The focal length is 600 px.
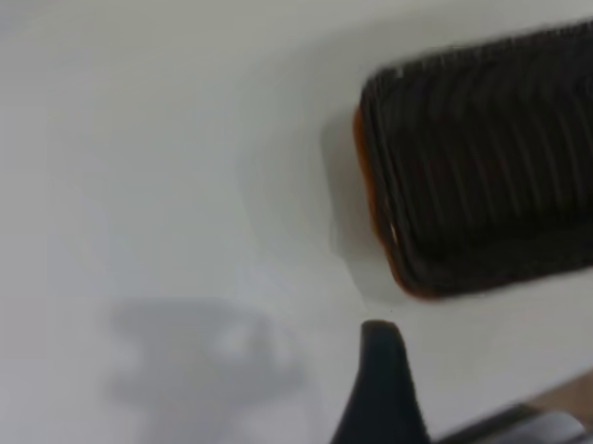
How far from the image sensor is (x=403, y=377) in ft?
0.327

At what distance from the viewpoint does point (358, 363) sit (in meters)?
0.576

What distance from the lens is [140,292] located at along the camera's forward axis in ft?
1.840

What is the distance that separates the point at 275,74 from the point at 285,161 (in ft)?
0.298

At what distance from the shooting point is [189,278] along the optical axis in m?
0.568

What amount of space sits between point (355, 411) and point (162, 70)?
1.821 ft

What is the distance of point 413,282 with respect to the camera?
0.480 meters

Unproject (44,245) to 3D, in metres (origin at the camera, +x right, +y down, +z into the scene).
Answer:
(-0.231, 0.022, 0.557)

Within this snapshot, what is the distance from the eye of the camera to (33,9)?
0.595 m

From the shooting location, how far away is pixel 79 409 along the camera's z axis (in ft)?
1.769

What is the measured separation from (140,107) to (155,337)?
8.73 inches

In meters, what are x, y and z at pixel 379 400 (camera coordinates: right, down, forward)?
(0.013, 0.028, 0.094)

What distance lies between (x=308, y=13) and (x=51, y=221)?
32.8 cm

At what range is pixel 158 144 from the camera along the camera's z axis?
1.917 feet

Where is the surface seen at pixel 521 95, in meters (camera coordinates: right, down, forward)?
(0.224, -0.127, 0.599)

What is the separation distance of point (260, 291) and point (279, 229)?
6.3 cm

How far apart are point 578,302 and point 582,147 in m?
0.157

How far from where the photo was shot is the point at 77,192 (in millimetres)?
568
